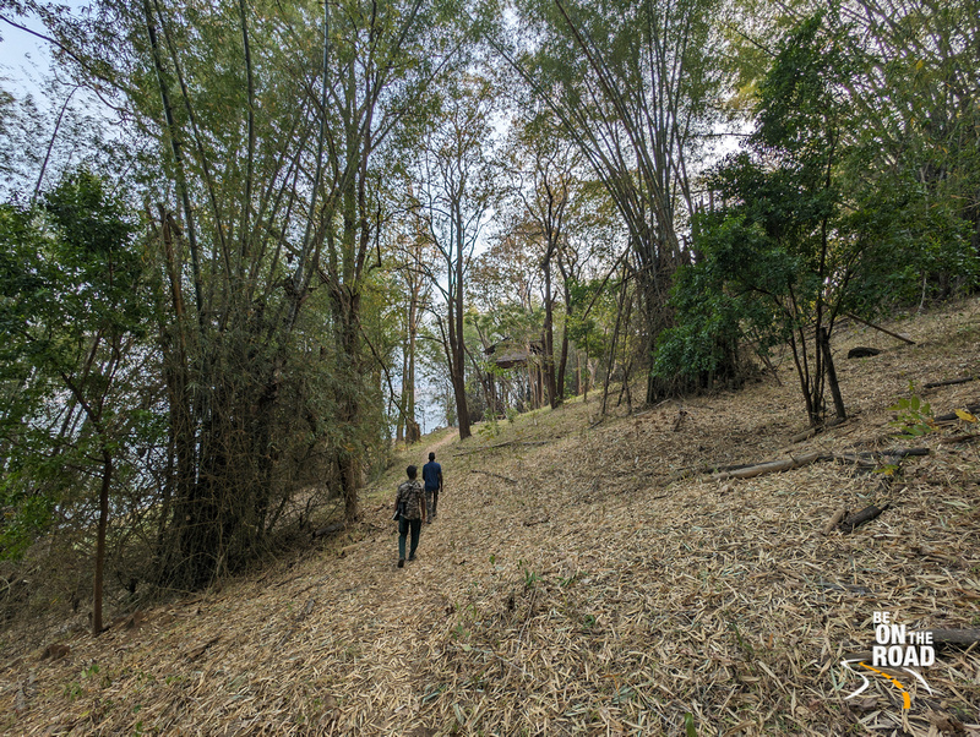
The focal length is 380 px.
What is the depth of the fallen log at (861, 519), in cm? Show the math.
Edges: (839, 529), (887, 503)
True span ≈ 29.4 cm
Span in pixels = √((887 − 839)² + (529 − 503)²) = 55 px
Depth = focal length × true span / span in pixels = 380 × 29.4 / 55 = 203.1 cm
